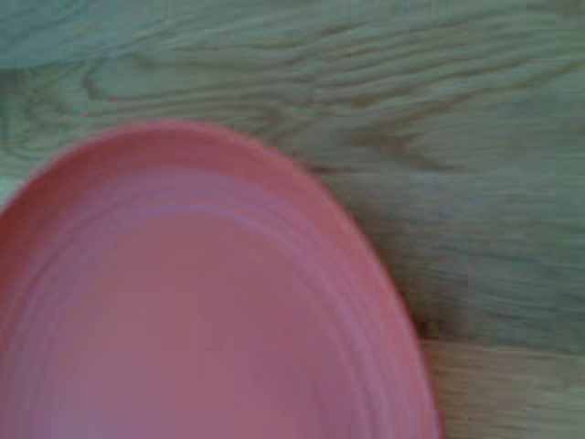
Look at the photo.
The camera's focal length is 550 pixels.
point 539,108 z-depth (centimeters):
17
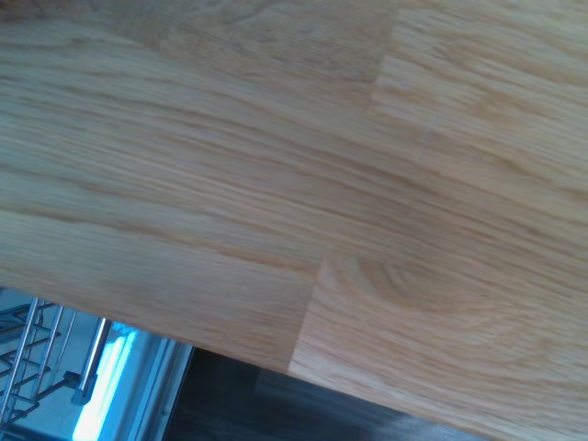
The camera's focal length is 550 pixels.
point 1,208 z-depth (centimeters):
18
